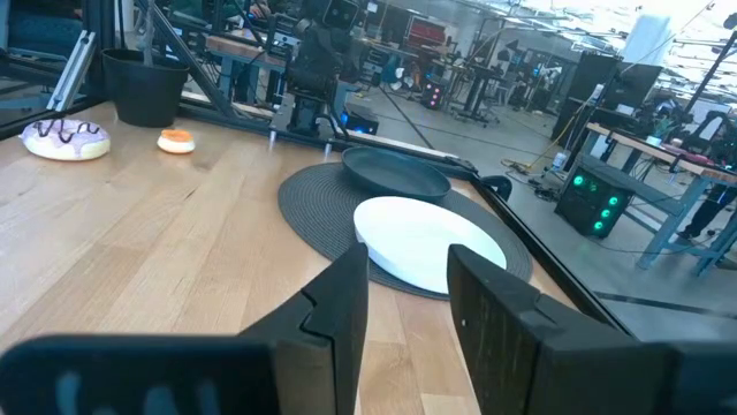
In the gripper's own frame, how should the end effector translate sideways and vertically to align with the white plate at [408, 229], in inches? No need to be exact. right 1 in, down 6 in
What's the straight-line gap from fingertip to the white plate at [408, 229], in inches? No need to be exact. roughly 16 in
